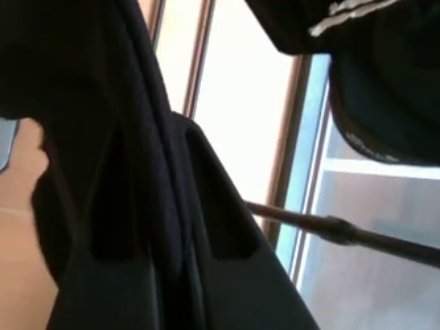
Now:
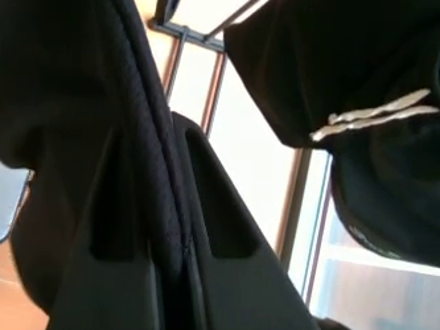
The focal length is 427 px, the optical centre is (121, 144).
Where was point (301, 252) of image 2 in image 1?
[302, 165]
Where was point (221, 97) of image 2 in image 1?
[216, 9]
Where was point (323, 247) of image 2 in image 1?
[322, 160]
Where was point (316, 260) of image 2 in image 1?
[316, 169]
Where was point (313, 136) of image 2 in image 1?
[312, 32]
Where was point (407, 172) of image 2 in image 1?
[413, 60]
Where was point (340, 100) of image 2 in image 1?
out of view
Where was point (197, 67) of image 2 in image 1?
out of view
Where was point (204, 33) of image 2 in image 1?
out of view
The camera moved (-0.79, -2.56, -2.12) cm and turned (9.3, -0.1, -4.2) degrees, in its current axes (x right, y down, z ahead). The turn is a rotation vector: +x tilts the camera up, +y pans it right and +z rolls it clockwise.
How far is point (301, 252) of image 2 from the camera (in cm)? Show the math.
In image 1: (302, 165)
Lens distortion: small
Corrected for the turn = (302, 165) rotated by (-9.3, 0.1, 4.2) degrees = (303, 249)
Parallax in y = 249 - 252 = -3 px, too small to triangulate
Estimated depth ≈ 133.4 cm
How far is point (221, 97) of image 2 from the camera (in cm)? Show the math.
In image 1: (216, 9)
Lens distortion: small
Corrected for the turn = (216, 9) rotated by (-9.3, 0.1, 4.2) degrees = (220, 89)
Parallax in y = 89 - 97 = -8 px, too small to triangulate
Estimated depth ≈ 139.3 cm
